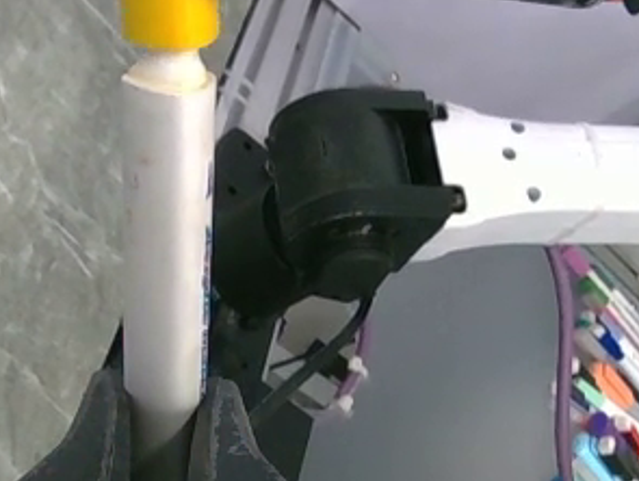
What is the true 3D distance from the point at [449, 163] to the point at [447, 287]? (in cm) 26.0 centimeters
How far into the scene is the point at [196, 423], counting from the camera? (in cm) 11.7 centimeters
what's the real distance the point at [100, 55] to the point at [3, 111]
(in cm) 8.6 centimeters
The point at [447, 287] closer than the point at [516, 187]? No
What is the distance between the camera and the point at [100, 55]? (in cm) 49.2 centimeters
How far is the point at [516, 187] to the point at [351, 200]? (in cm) 8.1 centimeters
